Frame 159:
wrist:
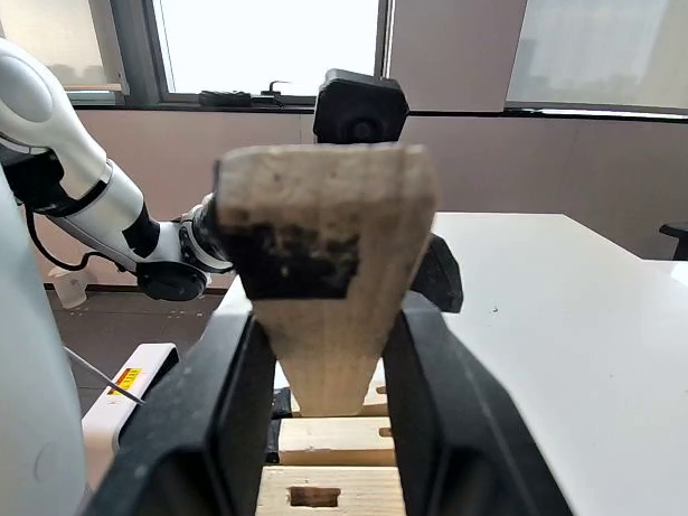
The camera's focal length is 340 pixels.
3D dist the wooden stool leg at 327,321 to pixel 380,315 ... 1.2 cm
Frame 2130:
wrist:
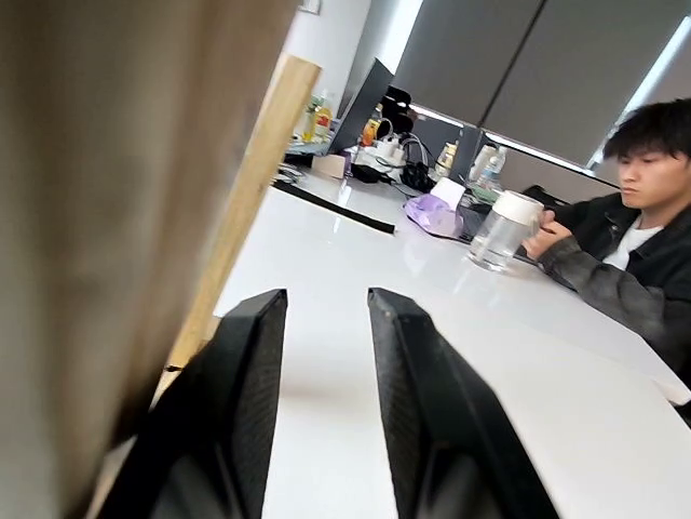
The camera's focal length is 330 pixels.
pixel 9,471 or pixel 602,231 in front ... Pixel 9,471
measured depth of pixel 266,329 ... 7.8 cm
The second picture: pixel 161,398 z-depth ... 6.2 cm
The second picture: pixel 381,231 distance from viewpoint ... 64.2 cm
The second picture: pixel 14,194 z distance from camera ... 4.2 cm
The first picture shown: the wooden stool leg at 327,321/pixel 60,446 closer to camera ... The wooden stool leg at 327,321
